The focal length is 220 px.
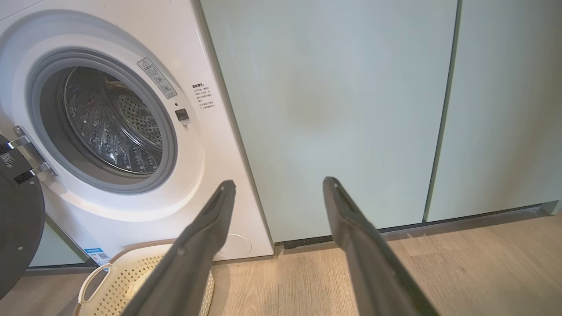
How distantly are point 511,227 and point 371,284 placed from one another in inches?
33.48

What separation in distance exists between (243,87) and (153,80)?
0.560 ft

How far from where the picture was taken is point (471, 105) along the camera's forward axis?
41.7 centimetres

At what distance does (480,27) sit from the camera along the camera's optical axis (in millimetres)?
347

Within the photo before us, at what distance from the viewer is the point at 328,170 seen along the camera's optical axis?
485 millimetres

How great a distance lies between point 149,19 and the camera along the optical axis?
33.4 centimetres

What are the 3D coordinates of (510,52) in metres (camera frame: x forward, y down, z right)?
(0.365, -0.197, 0.425)

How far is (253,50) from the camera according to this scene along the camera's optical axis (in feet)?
1.181

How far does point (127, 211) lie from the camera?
0.567m

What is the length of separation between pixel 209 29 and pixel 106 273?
67.7cm

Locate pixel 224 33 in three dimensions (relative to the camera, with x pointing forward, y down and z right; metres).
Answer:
(0.346, -0.205, -0.089)

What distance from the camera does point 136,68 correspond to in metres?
0.387

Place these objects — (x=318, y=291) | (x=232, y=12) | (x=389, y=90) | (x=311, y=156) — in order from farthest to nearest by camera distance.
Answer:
1. (x=318, y=291)
2. (x=311, y=156)
3. (x=389, y=90)
4. (x=232, y=12)

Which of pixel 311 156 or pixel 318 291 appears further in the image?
pixel 318 291

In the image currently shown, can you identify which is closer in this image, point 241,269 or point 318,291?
point 318,291

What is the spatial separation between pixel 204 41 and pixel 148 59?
0.114m

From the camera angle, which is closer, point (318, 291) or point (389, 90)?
point (389, 90)

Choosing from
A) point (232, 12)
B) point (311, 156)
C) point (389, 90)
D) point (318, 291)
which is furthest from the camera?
point (318, 291)

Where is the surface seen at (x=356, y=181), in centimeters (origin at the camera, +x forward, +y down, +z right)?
(50.1, 5.2, 18.1)

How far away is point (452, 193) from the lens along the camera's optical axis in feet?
1.729

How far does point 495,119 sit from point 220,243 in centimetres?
59.9

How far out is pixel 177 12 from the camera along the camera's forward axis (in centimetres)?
32.9

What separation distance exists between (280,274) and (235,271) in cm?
13.7
